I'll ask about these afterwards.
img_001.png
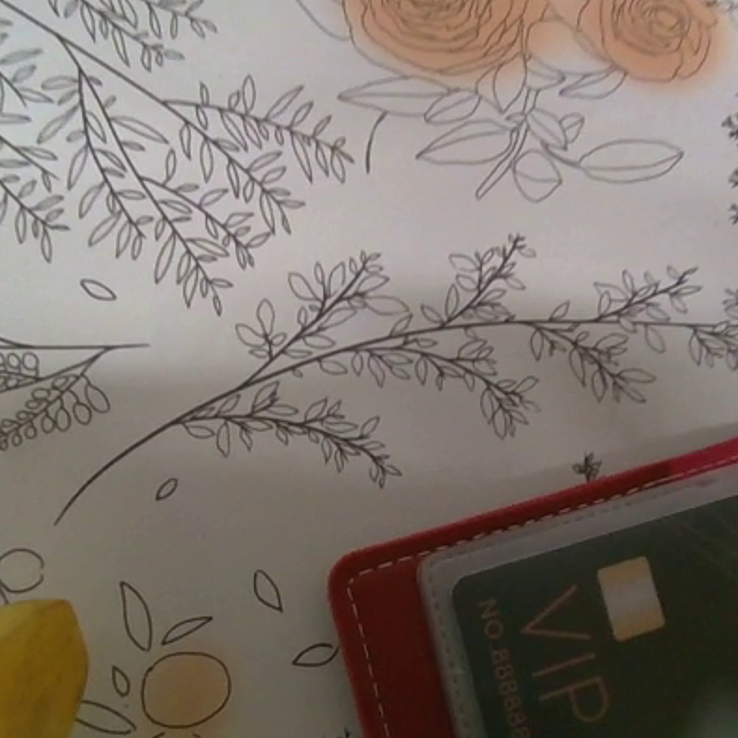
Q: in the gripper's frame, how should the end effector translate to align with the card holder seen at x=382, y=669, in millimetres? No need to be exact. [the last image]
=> 8 millimeters left, 13 millimeters down
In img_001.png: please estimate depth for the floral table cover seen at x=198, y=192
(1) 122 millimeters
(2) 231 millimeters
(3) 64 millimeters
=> 1
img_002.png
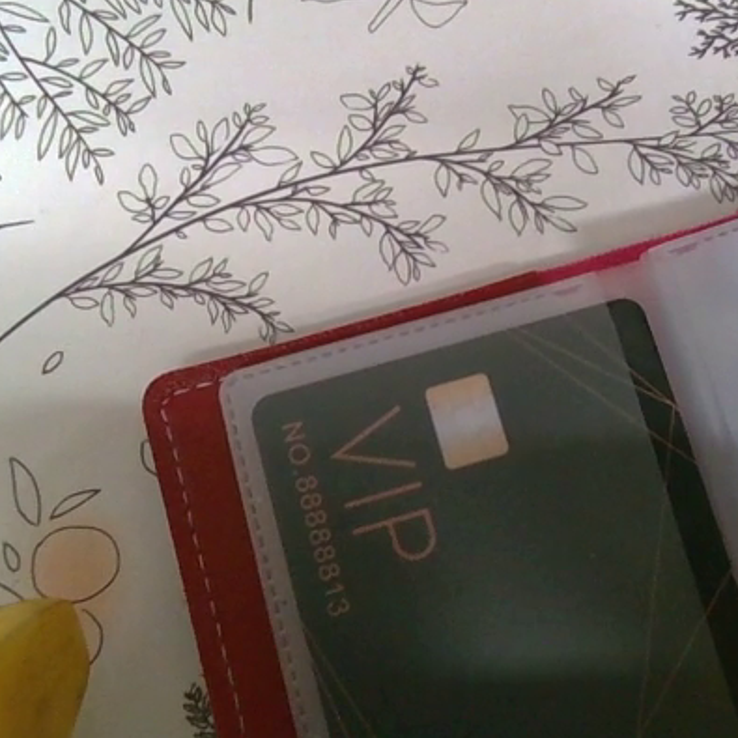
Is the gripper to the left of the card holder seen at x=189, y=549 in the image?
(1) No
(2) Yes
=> 1
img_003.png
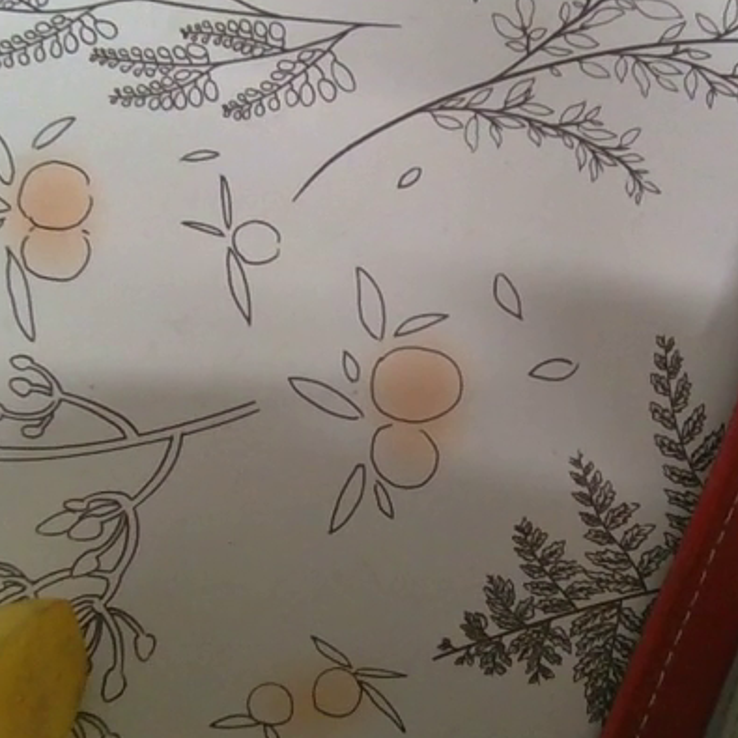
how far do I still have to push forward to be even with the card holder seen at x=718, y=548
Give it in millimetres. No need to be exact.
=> 7 millimeters
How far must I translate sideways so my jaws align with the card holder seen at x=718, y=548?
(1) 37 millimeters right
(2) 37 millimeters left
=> 1
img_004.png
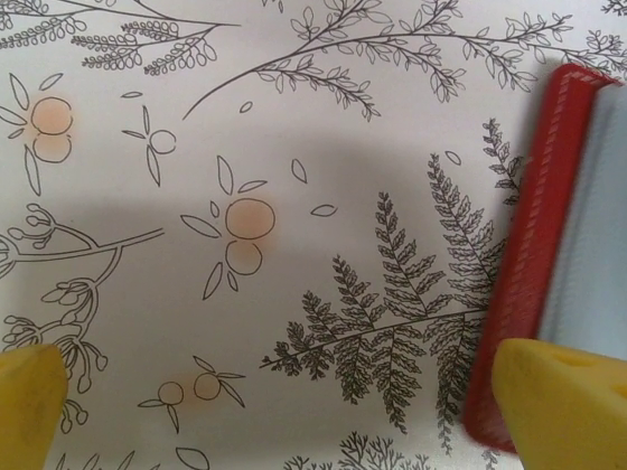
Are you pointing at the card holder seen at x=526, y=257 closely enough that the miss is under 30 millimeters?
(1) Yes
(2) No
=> 2
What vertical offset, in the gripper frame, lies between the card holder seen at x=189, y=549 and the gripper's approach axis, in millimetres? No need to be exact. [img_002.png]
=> 9 millimeters up
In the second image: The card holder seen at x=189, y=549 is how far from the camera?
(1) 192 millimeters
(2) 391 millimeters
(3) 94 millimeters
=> 3
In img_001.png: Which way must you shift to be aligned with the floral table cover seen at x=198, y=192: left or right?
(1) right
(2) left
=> 2
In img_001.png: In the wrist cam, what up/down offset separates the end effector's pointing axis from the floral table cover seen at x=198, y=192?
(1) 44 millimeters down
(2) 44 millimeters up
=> 2
